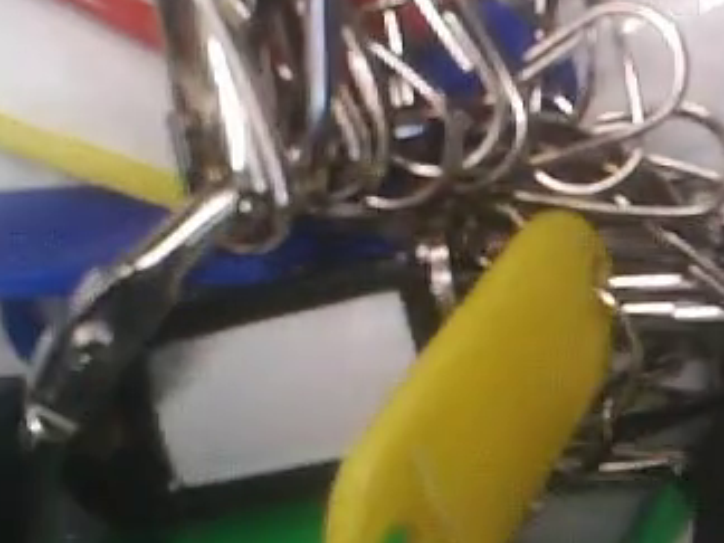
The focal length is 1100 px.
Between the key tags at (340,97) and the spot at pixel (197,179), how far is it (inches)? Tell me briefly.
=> Just about 0.6 in.
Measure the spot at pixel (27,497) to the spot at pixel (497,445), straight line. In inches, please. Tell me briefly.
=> That's roughly 1.7 in.
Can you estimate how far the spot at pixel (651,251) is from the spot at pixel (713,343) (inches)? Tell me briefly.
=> Best guess: 0.5 in.
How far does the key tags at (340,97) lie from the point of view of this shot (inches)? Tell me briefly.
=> I'd say 4.0 in.
